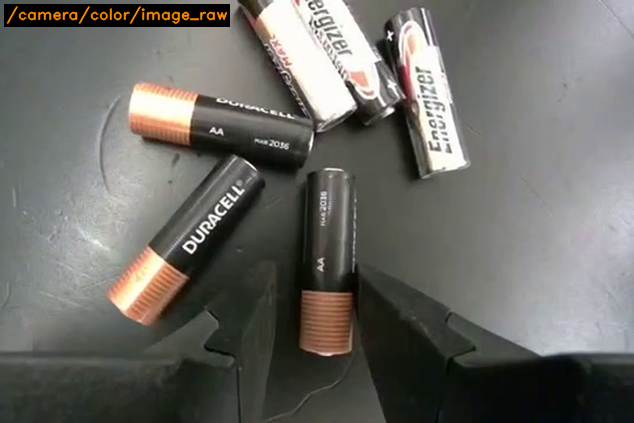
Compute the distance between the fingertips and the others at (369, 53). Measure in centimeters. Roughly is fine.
The others at (369, 53) are 7 cm away.

